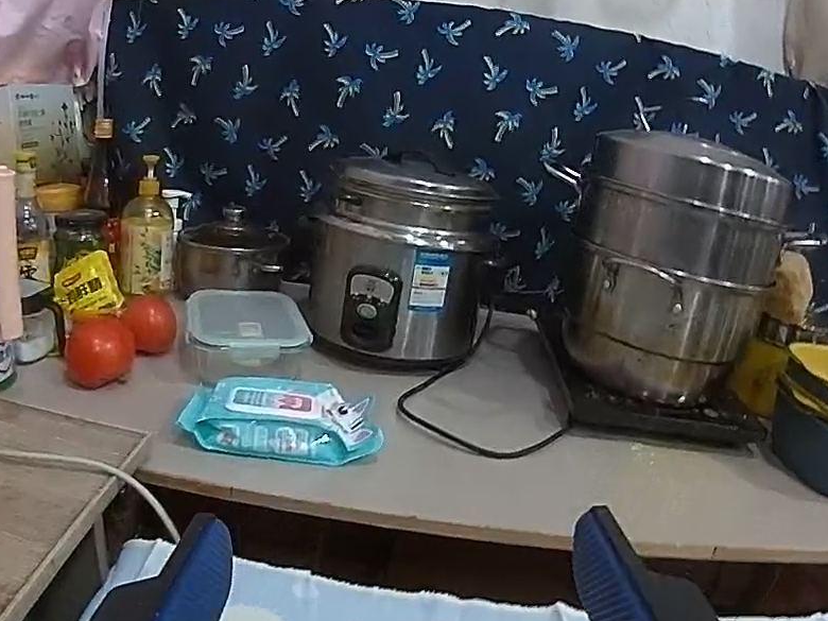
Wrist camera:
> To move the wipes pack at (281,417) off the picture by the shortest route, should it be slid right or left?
left
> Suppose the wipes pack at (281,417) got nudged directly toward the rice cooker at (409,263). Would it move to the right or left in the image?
right
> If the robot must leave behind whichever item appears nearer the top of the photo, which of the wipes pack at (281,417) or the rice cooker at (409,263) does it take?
the wipes pack
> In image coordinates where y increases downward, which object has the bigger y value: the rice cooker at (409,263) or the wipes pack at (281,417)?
the wipes pack
